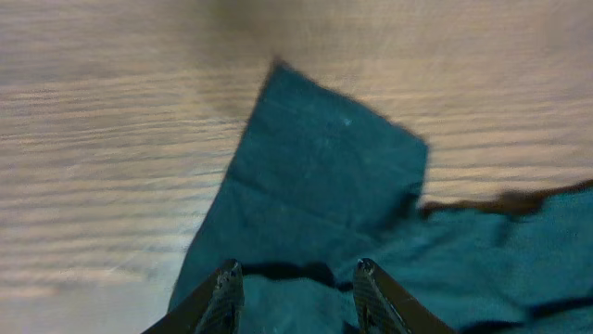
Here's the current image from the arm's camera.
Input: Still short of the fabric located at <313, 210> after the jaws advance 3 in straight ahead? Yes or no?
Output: Yes.
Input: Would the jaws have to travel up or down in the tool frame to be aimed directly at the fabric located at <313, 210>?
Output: Down.
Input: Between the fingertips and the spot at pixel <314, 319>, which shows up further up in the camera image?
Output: The fingertips.
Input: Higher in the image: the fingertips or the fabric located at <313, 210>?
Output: The fabric located at <313, 210>.
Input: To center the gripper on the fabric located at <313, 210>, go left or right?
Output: right
